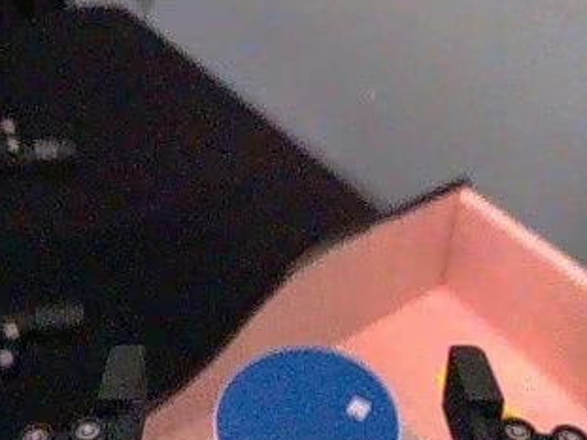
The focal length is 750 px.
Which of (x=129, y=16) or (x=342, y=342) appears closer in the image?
(x=342, y=342)

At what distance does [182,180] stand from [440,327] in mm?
270

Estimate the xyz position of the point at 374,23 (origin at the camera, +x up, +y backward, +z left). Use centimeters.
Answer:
(12.3, -45.6, -5.0)

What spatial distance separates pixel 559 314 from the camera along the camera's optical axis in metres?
0.28

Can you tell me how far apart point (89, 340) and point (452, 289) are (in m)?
0.21

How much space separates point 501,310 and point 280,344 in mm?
93

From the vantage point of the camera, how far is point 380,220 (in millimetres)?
290

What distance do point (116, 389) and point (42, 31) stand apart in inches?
25.52

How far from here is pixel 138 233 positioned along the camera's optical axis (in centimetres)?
49.3

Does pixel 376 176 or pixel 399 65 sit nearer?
pixel 399 65

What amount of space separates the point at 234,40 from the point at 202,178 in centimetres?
13.8

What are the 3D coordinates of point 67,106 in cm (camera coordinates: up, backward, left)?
(9.5, -61.2, 19.1)

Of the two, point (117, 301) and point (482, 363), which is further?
point (117, 301)

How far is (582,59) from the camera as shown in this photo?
344 millimetres

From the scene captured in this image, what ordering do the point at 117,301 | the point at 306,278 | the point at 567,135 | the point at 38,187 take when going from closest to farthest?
the point at 306,278 → the point at 567,135 → the point at 117,301 → the point at 38,187

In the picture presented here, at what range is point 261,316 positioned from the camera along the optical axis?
0.28 metres

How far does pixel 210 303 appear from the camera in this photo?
1.473 ft

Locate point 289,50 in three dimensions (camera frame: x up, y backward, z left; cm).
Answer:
(12.7, -54.5, 0.3)

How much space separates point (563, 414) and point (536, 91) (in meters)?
0.16

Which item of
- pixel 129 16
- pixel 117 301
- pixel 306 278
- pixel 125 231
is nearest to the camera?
pixel 306 278

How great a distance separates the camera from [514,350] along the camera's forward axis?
12.35 inches

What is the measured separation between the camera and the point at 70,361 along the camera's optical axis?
410 millimetres

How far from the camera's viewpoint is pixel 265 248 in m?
0.49
